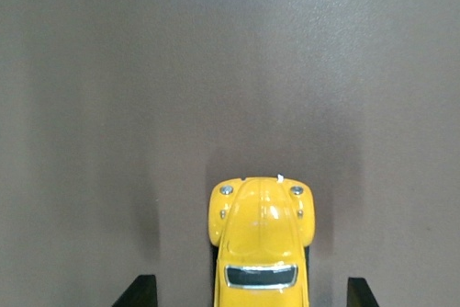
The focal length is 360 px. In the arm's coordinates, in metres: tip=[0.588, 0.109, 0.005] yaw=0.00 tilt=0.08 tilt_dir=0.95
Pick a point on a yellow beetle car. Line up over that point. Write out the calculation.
Yellow beetle car: pixel (261, 216)
Going straight down, the gripper lands at: (255, 287)
Error right in the picture ≈ 0.003 m
Error up in the picture ≈ 0.038 m
Picture right, in the arm's axes = (cos(yaw), sin(yaw)) = (cos(0.00), sin(0.00)) = (1.000, 0.000)
Picture up, in the arm's axes = (-sin(yaw), cos(yaw)) = (0.000, 1.000)
Move = error right × picture right + error up × picture up = 0.003 × (1.000, 0.000) + 0.038 × (0.000, 1.000) = (0.003, 0.038) m
Goal = tip + move = (0.588, 0.109) + (0.003, 0.038) = (0.591, 0.147) m
Distance to move = √(0.003² + 0.038²) = 0.038 m
Lined up before the move (within 0.02 m)? 0.038 ≥ 0.02, so no
